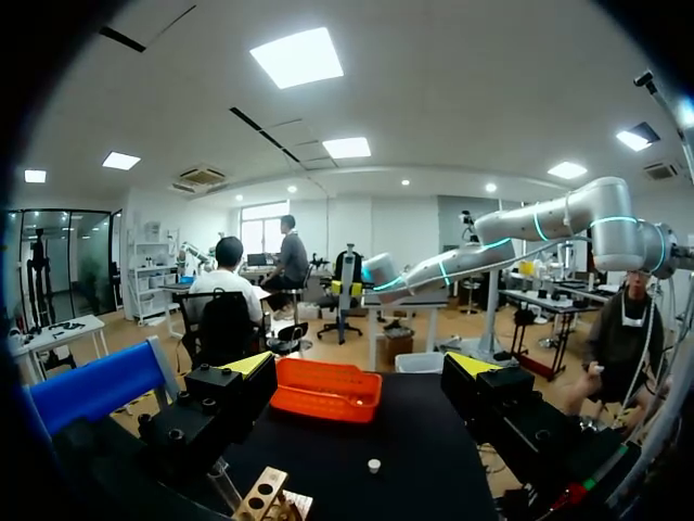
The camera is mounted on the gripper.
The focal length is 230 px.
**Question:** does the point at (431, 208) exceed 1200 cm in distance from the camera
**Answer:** no

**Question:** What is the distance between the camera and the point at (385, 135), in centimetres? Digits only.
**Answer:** 255

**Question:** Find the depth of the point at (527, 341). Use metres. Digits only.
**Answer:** 2.44

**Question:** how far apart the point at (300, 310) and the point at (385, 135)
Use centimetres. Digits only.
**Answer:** 302

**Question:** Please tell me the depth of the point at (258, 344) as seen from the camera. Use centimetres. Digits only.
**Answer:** 141

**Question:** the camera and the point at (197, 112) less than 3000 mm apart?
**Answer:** yes

